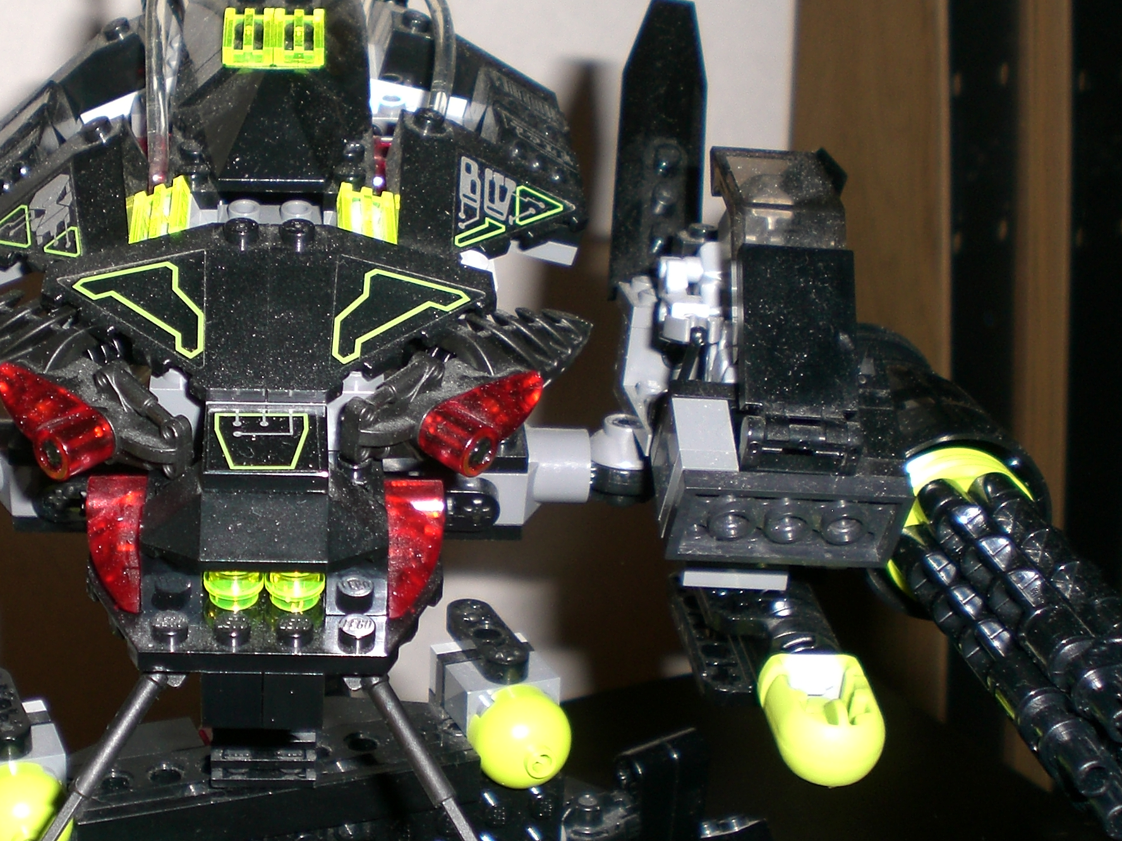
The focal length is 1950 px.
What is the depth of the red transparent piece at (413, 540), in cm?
26.4
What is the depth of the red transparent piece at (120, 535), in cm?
26.1
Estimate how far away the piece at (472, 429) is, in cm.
26.5
